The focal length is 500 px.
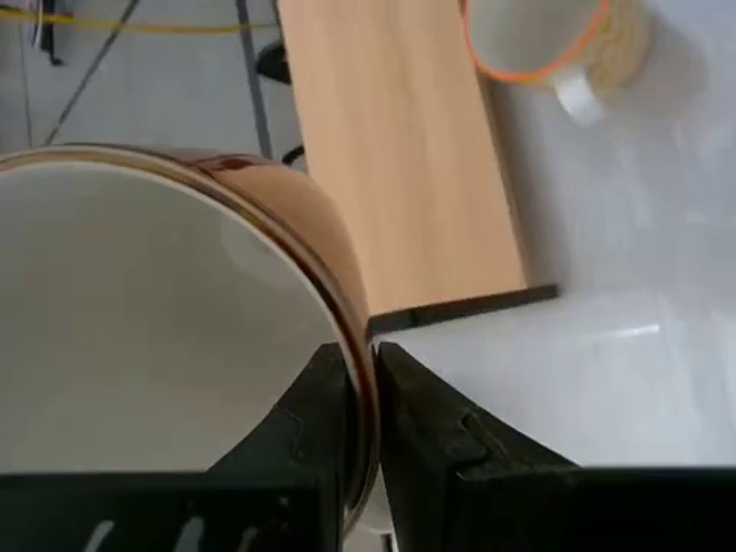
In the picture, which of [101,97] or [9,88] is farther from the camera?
[9,88]

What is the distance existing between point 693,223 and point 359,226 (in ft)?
0.819

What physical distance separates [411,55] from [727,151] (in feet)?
0.753

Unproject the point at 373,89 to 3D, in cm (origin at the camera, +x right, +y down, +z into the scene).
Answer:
(0.4, -16.5, 44.3)

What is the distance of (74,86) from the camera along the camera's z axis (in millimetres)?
3496

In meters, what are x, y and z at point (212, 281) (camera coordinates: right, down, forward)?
(-0.044, 0.002, 0.136)

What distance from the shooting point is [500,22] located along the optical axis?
314 millimetres

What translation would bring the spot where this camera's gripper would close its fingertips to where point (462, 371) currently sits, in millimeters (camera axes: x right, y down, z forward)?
(83, 65, 340)

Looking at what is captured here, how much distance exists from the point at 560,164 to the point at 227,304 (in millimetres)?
318

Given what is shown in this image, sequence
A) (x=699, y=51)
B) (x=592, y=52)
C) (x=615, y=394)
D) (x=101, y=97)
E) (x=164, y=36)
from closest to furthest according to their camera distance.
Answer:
(x=592, y=52), (x=699, y=51), (x=615, y=394), (x=164, y=36), (x=101, y=97)

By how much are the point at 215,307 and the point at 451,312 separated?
0.335m

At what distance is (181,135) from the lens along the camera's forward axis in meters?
2.494

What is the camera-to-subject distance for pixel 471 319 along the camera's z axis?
0.441 meters

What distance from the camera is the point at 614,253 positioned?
36.2cm

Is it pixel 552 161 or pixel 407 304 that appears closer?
pixel 552 161

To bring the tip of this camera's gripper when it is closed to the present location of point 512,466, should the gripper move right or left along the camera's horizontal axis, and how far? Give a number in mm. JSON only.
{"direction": "right", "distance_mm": 17}

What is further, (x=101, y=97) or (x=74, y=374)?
(x=101, y=97)

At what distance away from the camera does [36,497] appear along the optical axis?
33 millimetres

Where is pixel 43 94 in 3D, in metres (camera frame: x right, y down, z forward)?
(-2.746, -1.542, 3.950)

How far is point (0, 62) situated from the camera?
11.516 feet

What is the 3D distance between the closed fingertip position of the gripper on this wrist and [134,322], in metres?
0.072

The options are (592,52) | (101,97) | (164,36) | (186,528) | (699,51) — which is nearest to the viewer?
(186,528)

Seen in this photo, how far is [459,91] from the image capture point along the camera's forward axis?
38.5 centimetres

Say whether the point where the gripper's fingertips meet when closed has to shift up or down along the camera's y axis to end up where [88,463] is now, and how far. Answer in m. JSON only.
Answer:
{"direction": "down", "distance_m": 0.031}

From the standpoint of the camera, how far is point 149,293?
134 mm

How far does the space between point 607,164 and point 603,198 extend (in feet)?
0.077

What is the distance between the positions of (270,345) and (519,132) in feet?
1.081
